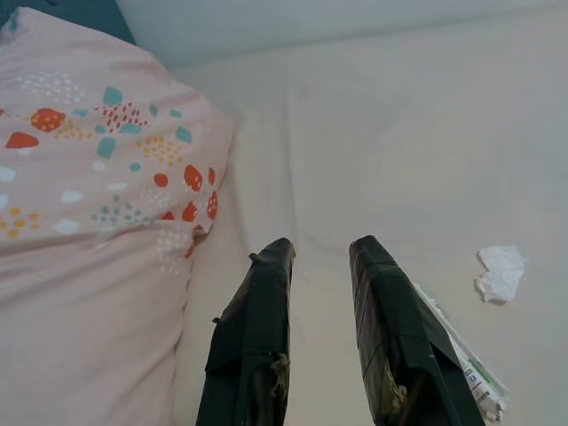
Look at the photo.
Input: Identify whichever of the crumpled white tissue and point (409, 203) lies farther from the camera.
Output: point (409, 203)
